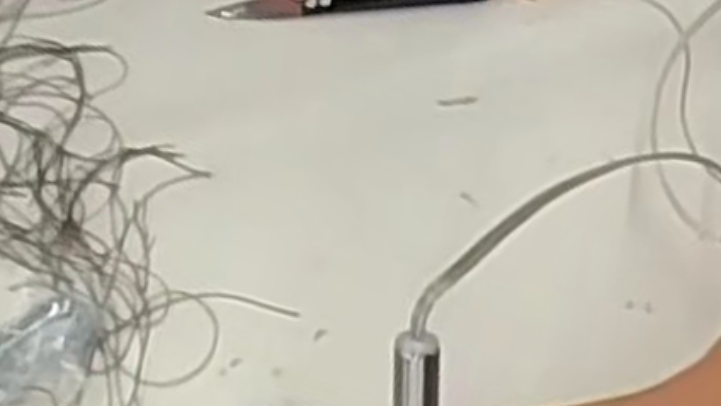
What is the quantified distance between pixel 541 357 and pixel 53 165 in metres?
0.171

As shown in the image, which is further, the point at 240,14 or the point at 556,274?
the point at 240,14

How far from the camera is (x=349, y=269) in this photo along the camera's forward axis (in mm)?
393

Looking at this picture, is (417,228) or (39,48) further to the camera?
(39,48)

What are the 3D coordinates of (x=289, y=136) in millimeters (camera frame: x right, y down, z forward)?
(-23, -22, 422)

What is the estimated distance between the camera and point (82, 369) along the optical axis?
14.87 inches

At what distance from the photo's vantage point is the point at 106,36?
45.2cm

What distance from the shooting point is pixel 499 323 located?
371 mm

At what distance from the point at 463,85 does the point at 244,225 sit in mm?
86

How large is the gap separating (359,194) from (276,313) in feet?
0.158

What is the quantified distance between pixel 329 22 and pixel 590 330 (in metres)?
0.146

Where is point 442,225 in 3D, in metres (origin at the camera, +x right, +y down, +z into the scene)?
(0.026, 0.007, 0.397)

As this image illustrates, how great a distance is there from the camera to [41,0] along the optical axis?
465mm

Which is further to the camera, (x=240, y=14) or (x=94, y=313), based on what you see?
(x=240, y=14)

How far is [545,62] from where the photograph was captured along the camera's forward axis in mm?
422

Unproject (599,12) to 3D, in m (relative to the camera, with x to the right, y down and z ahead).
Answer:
(0.082, -0.065, 0.429)

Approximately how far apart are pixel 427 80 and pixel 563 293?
0.301ft

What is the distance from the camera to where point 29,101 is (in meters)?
0.441

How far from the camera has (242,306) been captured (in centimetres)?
39.0

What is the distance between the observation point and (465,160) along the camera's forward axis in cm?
40.7

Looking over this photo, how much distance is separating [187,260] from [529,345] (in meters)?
0.109
